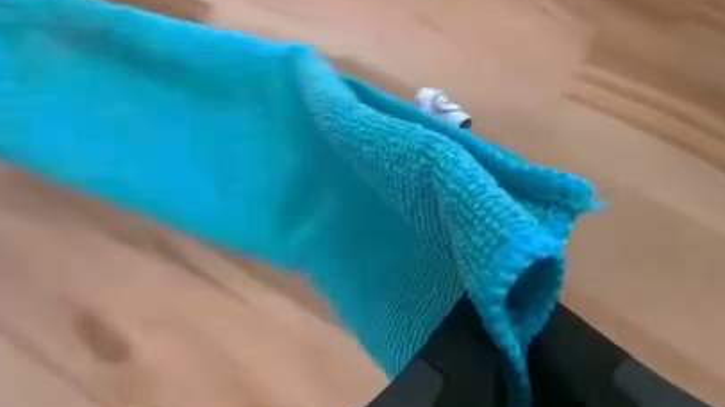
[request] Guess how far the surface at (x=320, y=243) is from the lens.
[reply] Approximately 0.196 m
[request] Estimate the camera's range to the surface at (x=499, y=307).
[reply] Approximately 0.088 m
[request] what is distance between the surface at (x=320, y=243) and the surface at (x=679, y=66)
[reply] Approximately 0.123 m
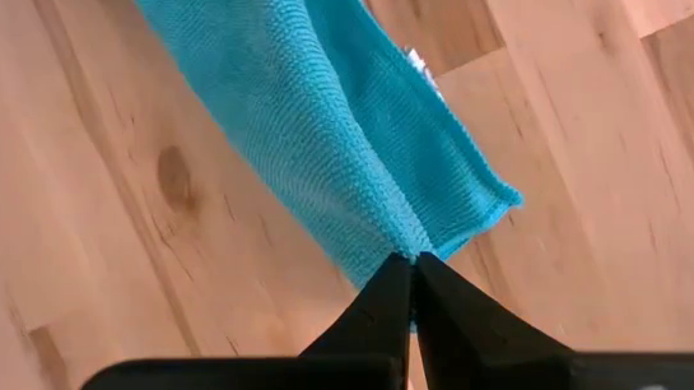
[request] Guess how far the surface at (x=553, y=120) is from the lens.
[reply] Approximately 0.154 m
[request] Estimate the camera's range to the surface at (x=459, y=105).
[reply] Approximately 0.161 m
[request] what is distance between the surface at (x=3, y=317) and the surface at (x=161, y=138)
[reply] Approximately 0.130 m
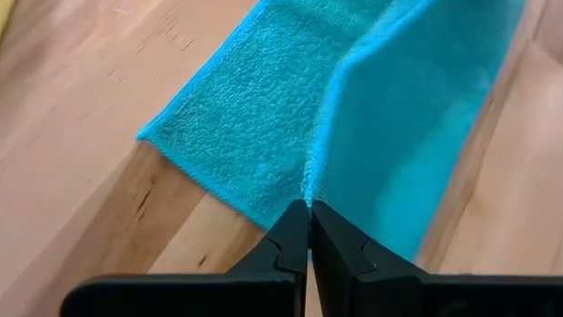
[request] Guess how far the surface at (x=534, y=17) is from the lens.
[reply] Approximately 0.249 m
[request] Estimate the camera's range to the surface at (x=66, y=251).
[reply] Approximately 0.142 m
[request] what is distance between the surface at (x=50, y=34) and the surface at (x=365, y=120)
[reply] Approximately 0.182 m
